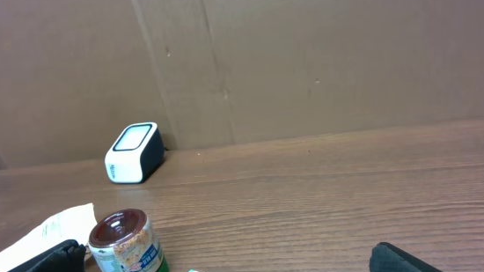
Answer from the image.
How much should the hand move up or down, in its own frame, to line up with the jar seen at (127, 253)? 14.5 cm down
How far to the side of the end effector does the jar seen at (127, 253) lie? 11.1 cm left
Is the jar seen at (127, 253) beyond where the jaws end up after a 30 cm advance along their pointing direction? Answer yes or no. No
